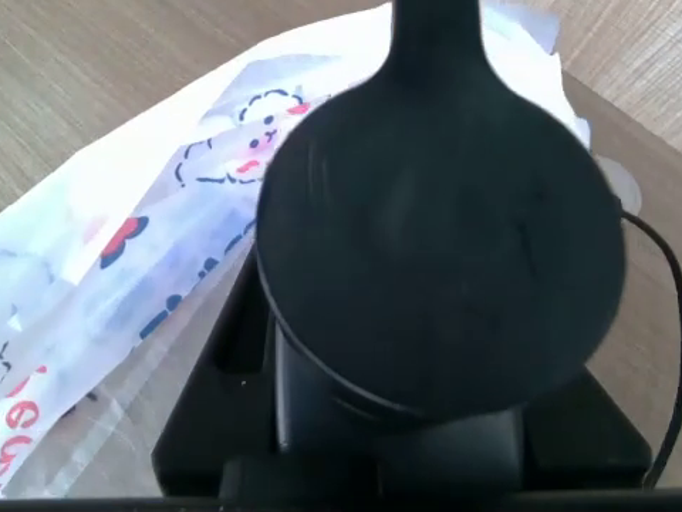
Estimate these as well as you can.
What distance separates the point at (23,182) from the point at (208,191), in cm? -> 12.7 cm
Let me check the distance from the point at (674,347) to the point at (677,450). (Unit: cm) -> 6.1 cm
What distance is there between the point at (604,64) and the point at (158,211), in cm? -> 31.3 cm
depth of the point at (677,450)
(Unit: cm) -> 26.7 cm
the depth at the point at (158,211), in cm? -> 22.0 cm
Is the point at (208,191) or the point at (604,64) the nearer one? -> The point at (208,191)
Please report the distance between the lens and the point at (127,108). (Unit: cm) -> 30.0 cm
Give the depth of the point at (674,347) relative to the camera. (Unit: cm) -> 29.2 cm
